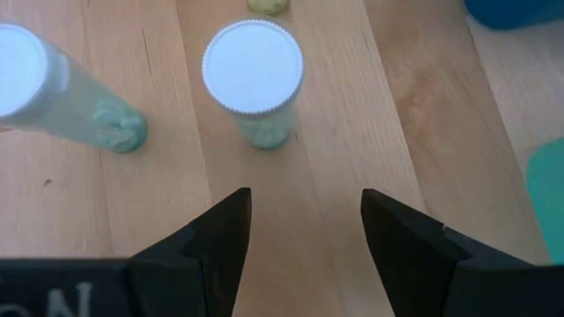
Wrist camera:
Determine whether the white cap at (253, 58) is wider than 0.014 m.
Options: Yes | No
Yes
How far is the white cap at (253, 58) from where the picture was taken?
Options: 0.04 m | 0.07 m | 0.02 m
0.07 m
